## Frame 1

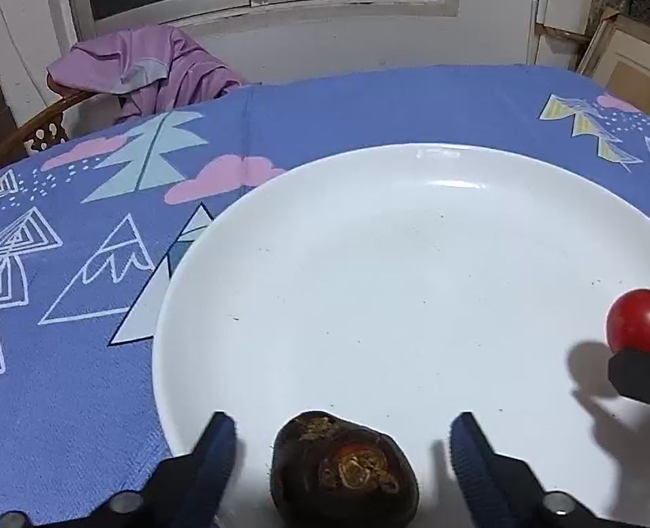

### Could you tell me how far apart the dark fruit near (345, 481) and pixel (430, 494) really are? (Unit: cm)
4.0 cm

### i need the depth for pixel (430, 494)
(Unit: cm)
12.2 cm

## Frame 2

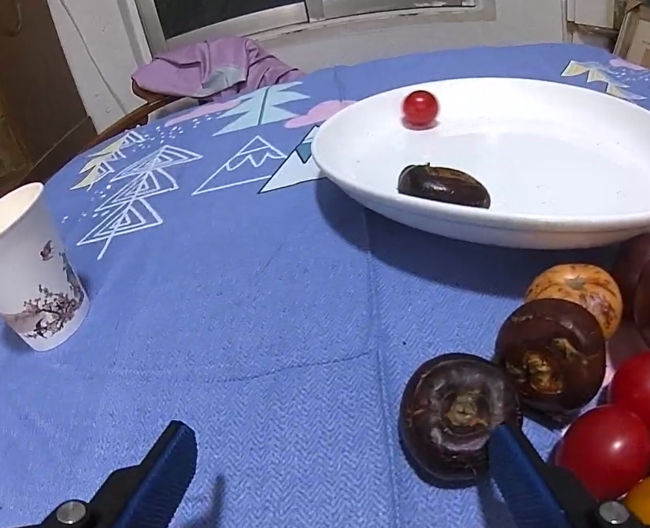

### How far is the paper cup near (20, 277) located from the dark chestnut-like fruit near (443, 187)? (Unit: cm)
22.0 cm

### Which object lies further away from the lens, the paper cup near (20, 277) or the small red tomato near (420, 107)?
the small red tomato

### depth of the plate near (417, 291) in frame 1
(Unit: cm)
19.9 cm

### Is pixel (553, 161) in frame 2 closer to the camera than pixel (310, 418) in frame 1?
nope

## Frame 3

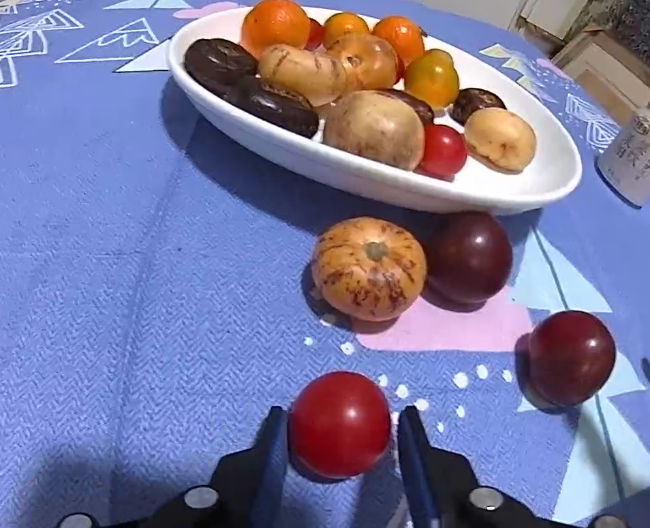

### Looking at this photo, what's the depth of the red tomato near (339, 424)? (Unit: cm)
10.4 cm

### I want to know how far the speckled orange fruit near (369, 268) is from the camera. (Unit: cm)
13.8 cm

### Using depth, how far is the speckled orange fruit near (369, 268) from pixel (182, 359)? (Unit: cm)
6.9 cm

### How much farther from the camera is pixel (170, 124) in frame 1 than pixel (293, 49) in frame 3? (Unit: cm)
17.1 cm

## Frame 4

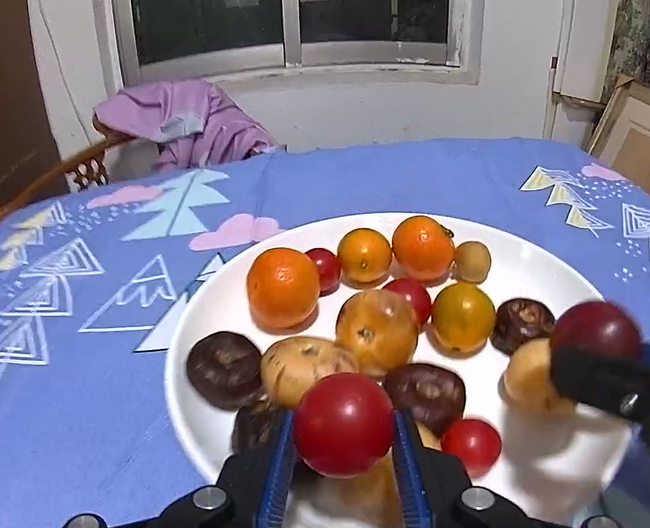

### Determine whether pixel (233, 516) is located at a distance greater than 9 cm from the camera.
nope

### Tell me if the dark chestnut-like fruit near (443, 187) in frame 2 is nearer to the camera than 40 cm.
yep

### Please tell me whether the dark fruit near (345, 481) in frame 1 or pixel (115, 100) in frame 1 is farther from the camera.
pixel (115, 100) in frame 1

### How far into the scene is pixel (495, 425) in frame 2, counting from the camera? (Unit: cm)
11.3 cm

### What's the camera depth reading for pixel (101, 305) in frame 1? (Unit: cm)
21.4 cm

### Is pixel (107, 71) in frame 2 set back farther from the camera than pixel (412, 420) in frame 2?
yep

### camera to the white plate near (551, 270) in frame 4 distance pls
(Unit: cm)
25.7 cm

